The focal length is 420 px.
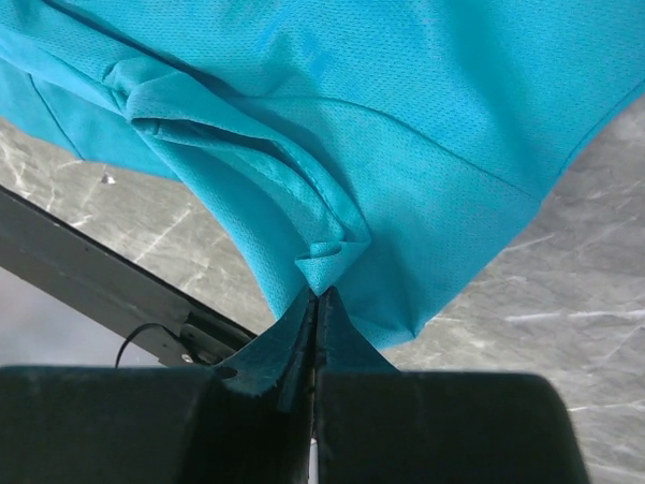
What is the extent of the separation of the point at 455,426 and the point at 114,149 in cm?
24.9

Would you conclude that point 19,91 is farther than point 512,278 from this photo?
Yes

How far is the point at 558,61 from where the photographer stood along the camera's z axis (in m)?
0.132

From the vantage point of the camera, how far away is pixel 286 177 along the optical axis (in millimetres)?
178

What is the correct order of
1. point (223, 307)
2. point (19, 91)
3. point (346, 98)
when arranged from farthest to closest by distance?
point (223, 307)
point (19, 91)
point (346, 98)

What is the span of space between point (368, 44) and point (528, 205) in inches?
3.36

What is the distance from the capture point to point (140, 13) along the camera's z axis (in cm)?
17.6

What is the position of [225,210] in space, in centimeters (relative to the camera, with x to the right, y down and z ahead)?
(-4.0, -1.3, 17.6)

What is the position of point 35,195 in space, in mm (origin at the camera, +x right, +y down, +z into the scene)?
(-206, -33, 306)

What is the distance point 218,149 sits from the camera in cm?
17.8

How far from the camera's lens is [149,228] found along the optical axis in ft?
0.910

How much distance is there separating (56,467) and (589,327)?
8.72 inches

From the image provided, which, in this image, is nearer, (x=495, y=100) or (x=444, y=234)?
(x=495, y=100)

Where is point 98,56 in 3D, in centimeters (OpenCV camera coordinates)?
(-9.8, -8.1, 18.5)

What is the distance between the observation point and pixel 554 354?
8.43 inches

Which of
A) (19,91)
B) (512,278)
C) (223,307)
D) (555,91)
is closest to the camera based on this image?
(555,91)

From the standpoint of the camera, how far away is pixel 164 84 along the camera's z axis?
173 mm

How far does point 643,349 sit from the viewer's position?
192mm

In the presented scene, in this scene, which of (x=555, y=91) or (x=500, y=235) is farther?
(x=500, y=235)

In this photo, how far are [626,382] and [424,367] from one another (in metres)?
0.106

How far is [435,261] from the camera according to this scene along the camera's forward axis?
18.3cm

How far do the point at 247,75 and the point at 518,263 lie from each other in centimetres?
14.4

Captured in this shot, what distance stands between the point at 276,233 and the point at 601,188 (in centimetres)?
12.6
